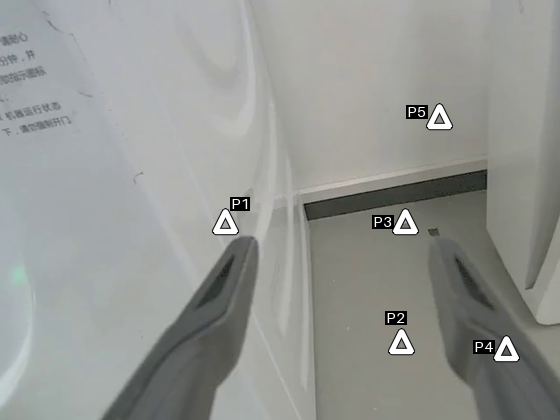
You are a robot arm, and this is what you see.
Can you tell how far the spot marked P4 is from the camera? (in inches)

2.9

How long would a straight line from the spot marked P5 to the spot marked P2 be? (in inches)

15.0

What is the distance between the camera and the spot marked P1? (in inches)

12.2

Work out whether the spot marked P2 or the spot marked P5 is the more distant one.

spot marked P5

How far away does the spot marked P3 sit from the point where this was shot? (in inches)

30.1

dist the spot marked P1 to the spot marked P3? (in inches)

20.7

